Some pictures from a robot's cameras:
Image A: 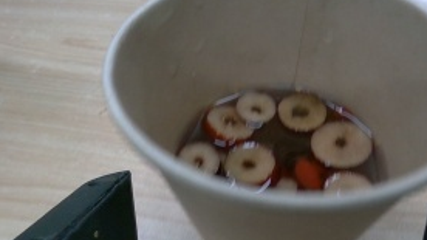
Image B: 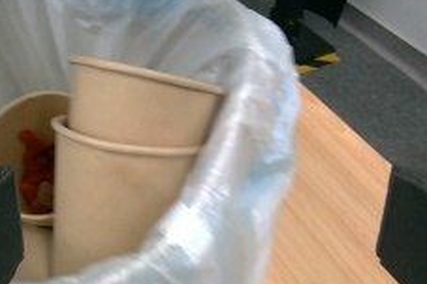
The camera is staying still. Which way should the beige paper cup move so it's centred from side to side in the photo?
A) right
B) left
A)
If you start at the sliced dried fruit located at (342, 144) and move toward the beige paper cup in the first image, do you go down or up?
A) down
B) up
B)
